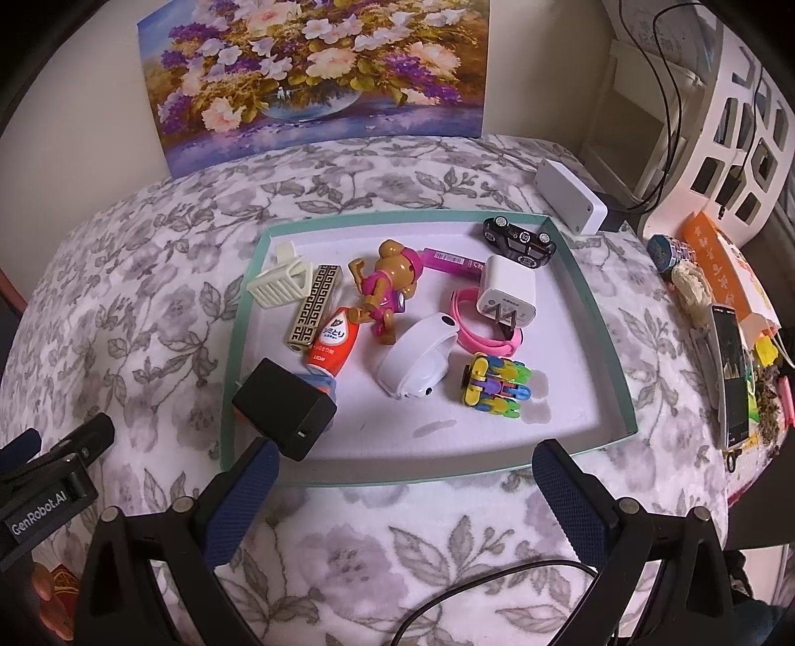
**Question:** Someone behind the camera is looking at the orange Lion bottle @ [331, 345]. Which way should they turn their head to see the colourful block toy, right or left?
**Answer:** right

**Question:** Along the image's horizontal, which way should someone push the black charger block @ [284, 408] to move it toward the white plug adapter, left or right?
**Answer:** right

